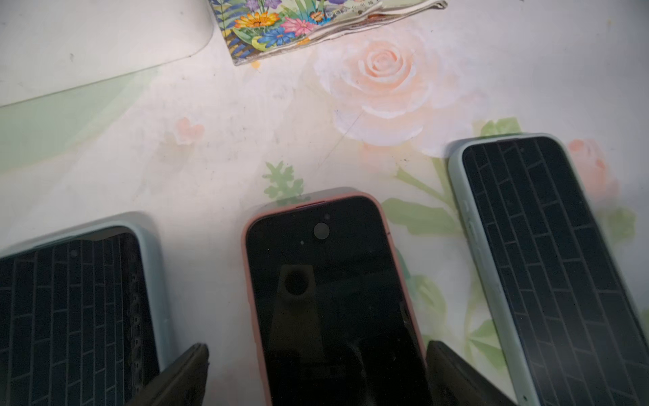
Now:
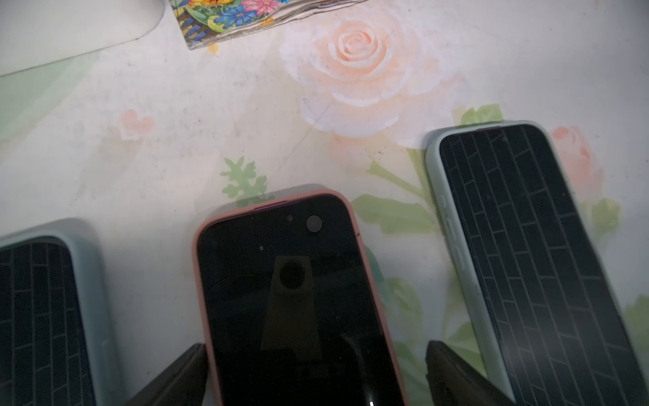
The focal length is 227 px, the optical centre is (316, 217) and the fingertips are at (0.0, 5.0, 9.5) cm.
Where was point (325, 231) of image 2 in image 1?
[357, 229]
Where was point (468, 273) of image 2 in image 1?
[490, 273]
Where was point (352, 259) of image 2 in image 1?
[382, 256]
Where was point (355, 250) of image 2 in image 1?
[385, 247]
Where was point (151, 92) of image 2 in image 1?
[202, 102]
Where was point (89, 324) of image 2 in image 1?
[153, 304]
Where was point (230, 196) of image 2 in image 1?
[271, 196]
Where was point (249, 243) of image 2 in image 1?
[291, 238]
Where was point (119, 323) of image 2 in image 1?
[176, 306]
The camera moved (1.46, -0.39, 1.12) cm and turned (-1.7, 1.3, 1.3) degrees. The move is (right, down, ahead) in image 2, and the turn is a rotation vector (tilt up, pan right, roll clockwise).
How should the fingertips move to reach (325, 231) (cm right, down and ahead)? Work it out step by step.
Same point in image 1: (357, 229)
Lens distortion: small
With the camera's turn undone = (357, 229) rotated by (1.7, -1.3, -1.3) degrees = (352, 221)
Disparity in x = 352 - 325 = 27 px
Pixels from centre = 352 - 316 = 36 px
Depth = (focal length * move right - pixels from centre * move ahead) / disparity = (227 * 1.46 - 36 * 1.12) / 27 = (331.42 - 40.32) / 27 = 291.1 / 27 = 10.8 cm
Right of the camera = (x - centre x) * depth / focal length = (325 - 316) * 10.8 / 227 = 0.4 cm
Down from the camera = (y - centre y) * depth / focal length = (231 - 217) * 10.8 / 227 = 0.7 cm
From the fingertips = (right, down, depth) - fingertips = (0.4, 0.7, 10.8) - (0.0, 5.0, 9.5) = (0.4, -4.3, 1.3) cm
Between the fingers? no
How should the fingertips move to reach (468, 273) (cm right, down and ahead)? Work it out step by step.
Same point in image 1: (490, 273)
Lens distortion: small
With the camera's turn undone = (490, 273) rotated by (1.7, -1.3, -1.3) degrees = (482, 261)
Disparity in x = 482 - 468 = 14 px
Pixels from centre = 482 - 316 = 166 px
Depth = (focal length * move right - pixels from centre * move ahead) / disparity = (227 * 1.46 - 166 * 1.12) / 14 = (331.42 - 185.92) / 14 = 145.5 / 14 = 10.4 cm
Right of the camera ~ 7.0 cm
Down from the camera ~ 2.4 cm
From the fingertips = (right, down, depth) - fingertips = (7.0, 2.4, 10.4) - (0.0, 5.0, 9.5) = (7.0, -2.6, 0.9) cm
Between the fingers? no
